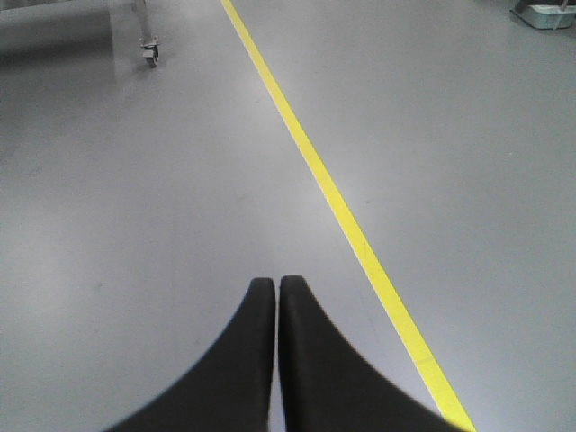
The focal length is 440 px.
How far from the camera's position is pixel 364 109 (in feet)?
6.107

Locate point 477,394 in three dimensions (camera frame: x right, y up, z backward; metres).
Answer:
(0.406, -0.401, -0.903)

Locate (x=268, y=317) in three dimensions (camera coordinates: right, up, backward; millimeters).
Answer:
(-2, -25, -93)

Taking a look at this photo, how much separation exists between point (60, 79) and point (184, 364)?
1.553 meters

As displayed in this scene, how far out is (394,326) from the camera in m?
0.965

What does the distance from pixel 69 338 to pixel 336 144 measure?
3.598ft

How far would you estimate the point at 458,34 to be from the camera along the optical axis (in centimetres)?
230.6

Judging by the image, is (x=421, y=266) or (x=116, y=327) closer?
(x=421, y=266)

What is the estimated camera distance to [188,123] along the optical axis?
5.948 feet

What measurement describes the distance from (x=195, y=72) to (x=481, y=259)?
1.470 m

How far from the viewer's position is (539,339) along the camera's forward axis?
1139 millimetres

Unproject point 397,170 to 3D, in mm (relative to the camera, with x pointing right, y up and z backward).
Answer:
(433, 93, -1594)

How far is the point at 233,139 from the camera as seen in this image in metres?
1.735

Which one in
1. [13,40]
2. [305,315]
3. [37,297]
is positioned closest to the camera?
[305,315]

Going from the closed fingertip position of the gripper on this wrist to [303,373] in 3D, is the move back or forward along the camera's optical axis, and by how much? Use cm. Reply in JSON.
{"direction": "back", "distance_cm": 4.7}

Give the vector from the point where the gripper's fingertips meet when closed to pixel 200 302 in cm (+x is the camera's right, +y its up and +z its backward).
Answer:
(-16.5, -20.1, -84.4)

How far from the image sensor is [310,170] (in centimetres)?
160.4

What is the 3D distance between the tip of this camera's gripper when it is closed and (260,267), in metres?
0.911

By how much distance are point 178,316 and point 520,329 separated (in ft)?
2.864

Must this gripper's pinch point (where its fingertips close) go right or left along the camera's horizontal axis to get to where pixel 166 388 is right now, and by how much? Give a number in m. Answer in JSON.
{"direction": "left", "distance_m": 0.265}

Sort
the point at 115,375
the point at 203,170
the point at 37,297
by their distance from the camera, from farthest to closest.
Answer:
the point at 203,170 → the point at 37,297 → the point at 115,375

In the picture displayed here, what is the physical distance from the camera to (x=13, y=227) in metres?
1.446

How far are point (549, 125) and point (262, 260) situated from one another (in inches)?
54.79

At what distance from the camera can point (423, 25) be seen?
2379mm

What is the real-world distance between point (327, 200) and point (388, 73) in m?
0.875

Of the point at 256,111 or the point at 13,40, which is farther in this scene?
the point at 13,40
